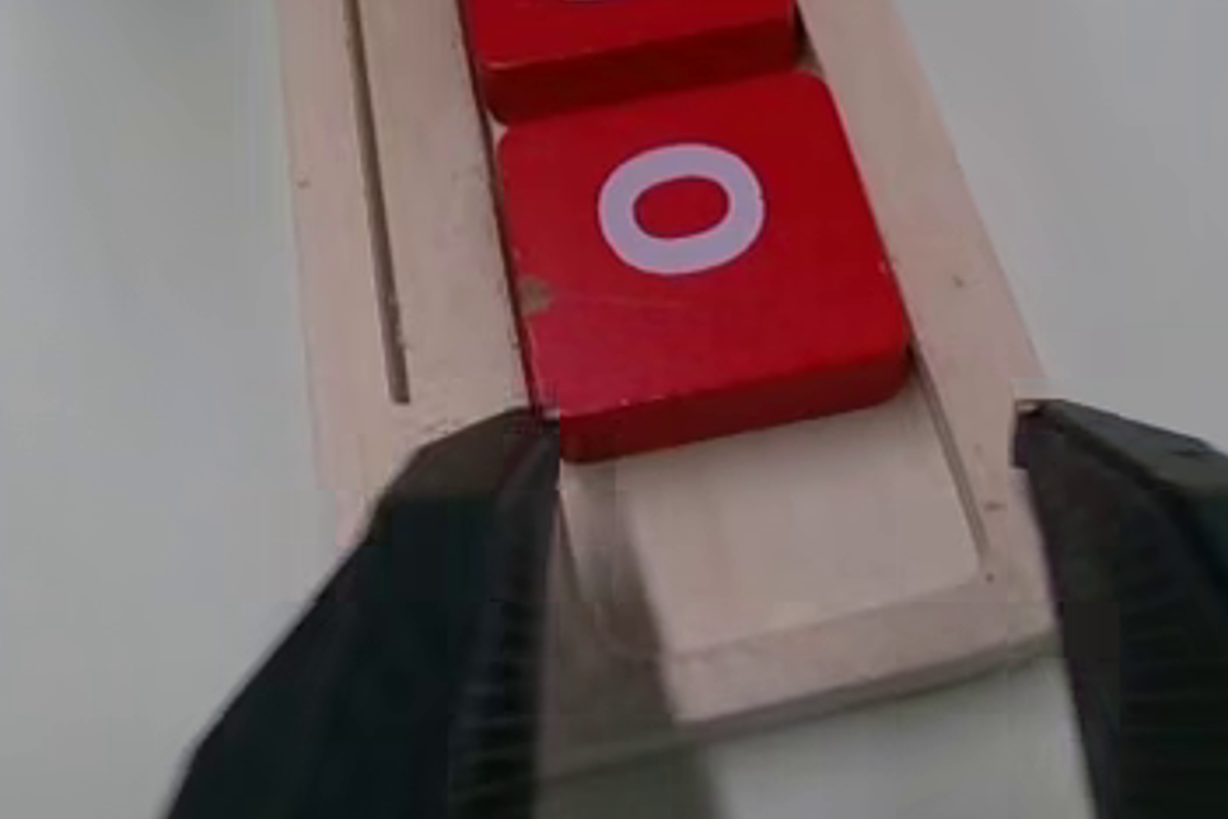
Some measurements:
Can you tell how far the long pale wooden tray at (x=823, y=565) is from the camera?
11.2 centimetres
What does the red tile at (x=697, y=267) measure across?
3.1 centimetres
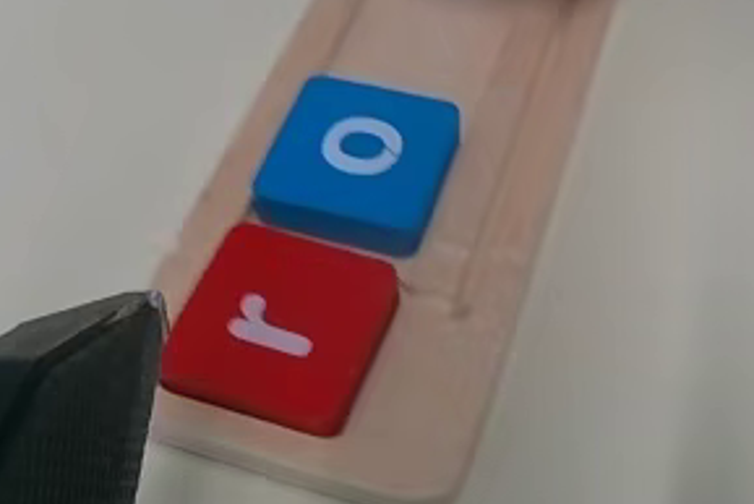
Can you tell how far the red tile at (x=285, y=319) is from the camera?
17.2 centimetres
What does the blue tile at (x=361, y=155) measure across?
3.2 centimetres
